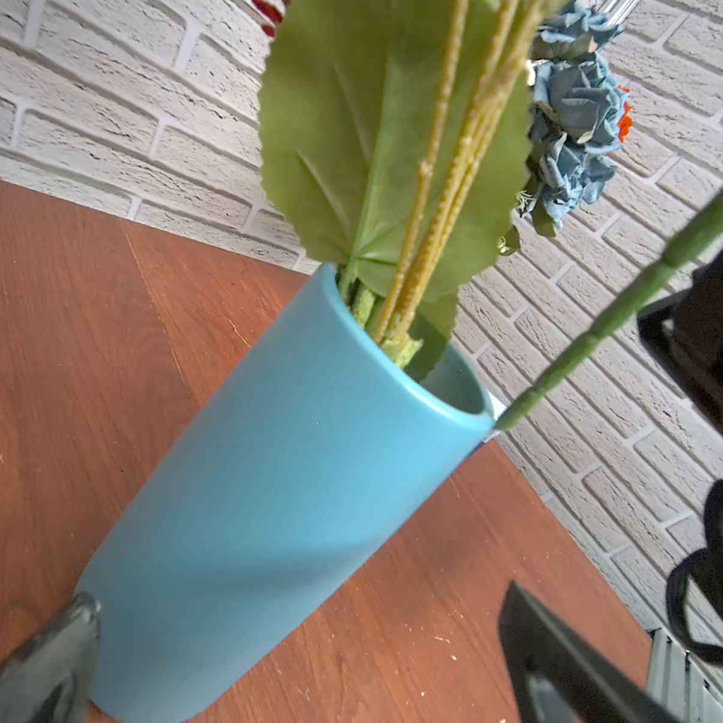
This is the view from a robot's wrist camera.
Query: Looking at this wrist-camera photo, should the end effector go up or down to be pointed right at the blue vase seen at (318, 447)?
Result: Up.
Query: how far left-right is the blue vase seen at (318, 447) relative to the hand
Result: Right: 0.004m.
Query: how much further does the gripper need to advance to be level with the blue vase seen at (318, 447)
Result: 0.033m.
